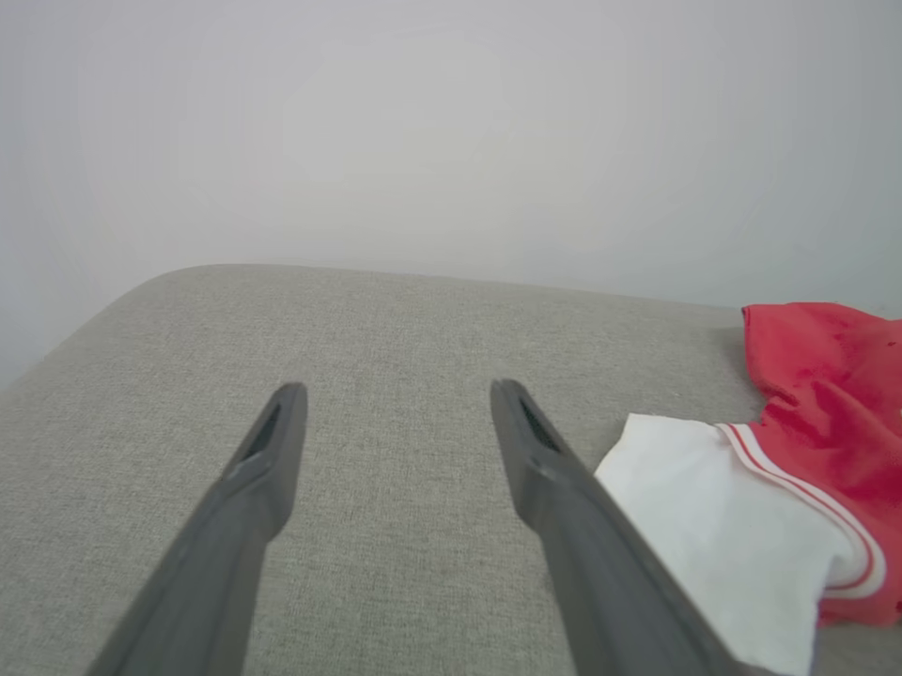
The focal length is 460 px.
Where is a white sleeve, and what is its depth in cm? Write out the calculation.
Pixel: (723, 541)
Endpoints: (613, 449), (816, 616)
Apparent size = sqrt((816 - 613)^2 + (616 - 449)^2) = 263 px
Actual size ≈ 10.4 cm
Depth = focal length * actual size / apparent size = 460 * 10.4 / 263 = 18.2 cm
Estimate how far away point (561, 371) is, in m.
0.314
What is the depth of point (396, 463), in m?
0.245
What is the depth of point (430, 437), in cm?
26.0
